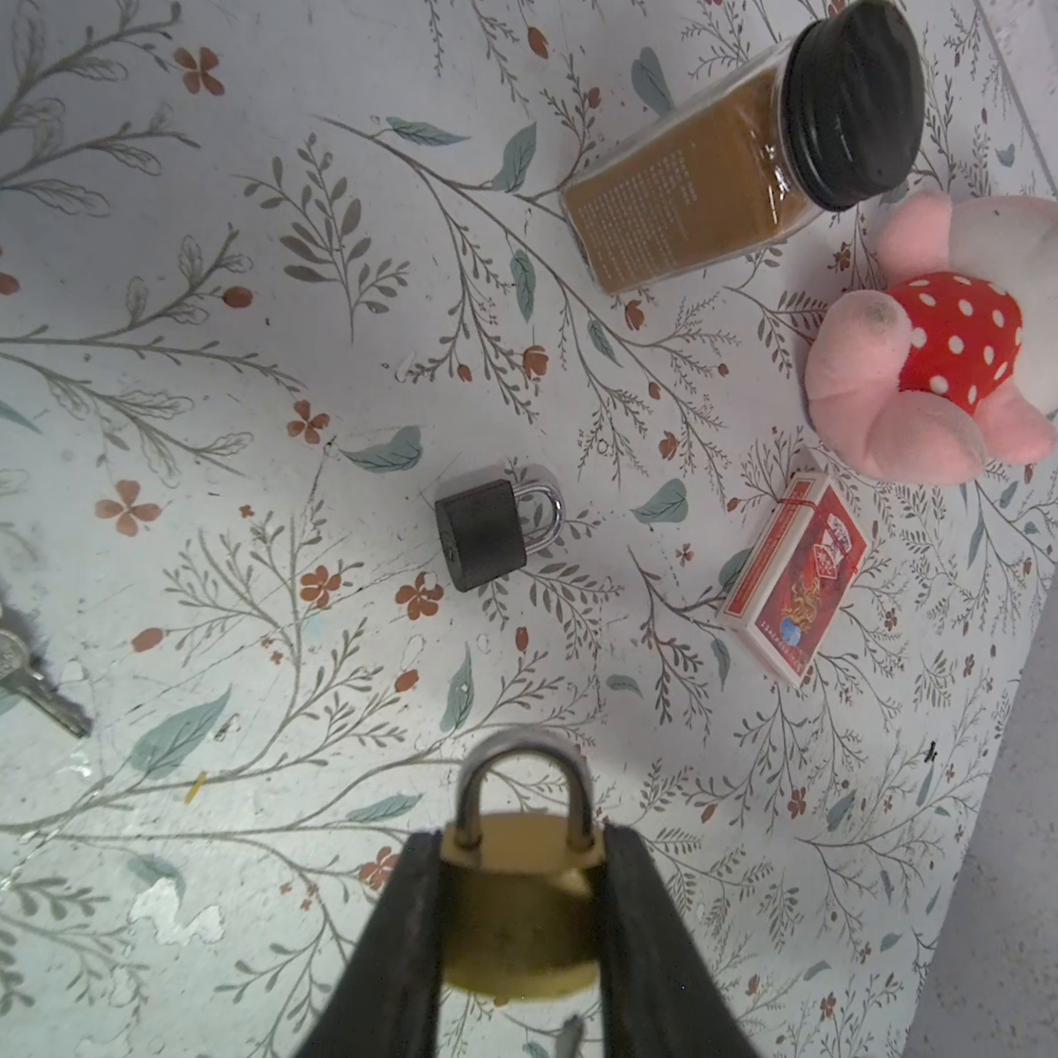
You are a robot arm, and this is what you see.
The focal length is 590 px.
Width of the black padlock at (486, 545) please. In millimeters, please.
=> 32 millimeters
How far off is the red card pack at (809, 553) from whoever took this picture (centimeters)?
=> 30.0 centimeters
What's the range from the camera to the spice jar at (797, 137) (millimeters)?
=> 149 millimeters
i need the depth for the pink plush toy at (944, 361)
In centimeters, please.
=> 26.8 centimeters
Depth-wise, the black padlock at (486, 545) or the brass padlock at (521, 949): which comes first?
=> the brass padlock
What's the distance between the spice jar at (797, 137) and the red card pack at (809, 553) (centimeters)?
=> 19.9 centimeters
